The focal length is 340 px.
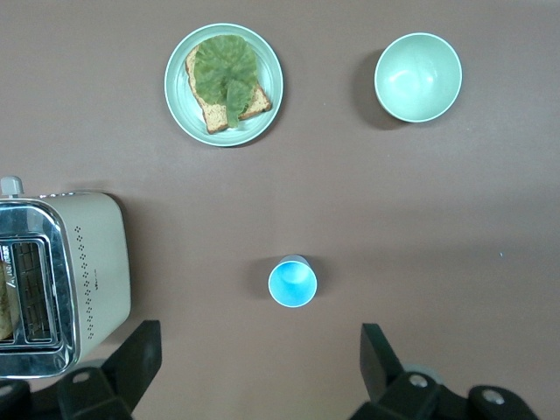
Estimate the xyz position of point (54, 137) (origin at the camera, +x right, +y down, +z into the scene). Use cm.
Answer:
(-40.9, -13.6, 60.2)

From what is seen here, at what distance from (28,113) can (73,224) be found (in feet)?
0.93

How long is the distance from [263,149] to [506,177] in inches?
16.86

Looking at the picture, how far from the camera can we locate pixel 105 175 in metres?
0.61

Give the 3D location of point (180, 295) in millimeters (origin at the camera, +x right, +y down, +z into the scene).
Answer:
(-191, 153, 633)

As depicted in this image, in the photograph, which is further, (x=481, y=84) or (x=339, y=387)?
(x=339, y=387)

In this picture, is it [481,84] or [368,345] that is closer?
[368,345]

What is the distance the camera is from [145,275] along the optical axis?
2.066ft

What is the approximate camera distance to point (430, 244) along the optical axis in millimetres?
609

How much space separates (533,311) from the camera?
0.62m

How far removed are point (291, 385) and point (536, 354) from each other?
0.46 m

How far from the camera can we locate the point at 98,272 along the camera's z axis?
20.15 inches

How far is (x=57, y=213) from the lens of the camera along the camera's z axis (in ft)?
1.47

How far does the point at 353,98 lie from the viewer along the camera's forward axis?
58.1 cm

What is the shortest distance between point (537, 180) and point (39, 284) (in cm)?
80.8

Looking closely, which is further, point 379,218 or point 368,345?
point 379,218

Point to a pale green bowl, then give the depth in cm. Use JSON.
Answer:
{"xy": [418, 78], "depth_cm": 56.0}

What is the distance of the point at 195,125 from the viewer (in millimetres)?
580
